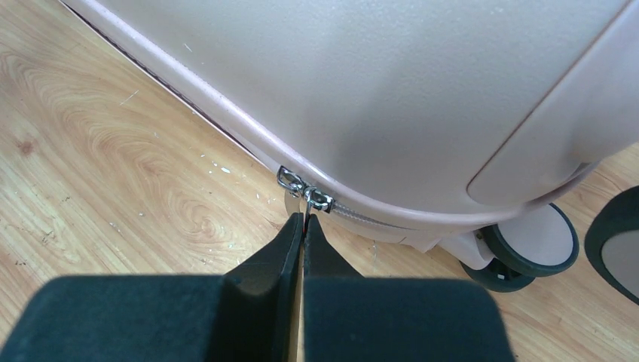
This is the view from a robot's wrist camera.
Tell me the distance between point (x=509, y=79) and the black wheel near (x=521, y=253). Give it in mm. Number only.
131
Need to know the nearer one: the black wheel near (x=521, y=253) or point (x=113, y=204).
black wheel near (x=521, y=253)
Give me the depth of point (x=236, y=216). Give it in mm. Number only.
264
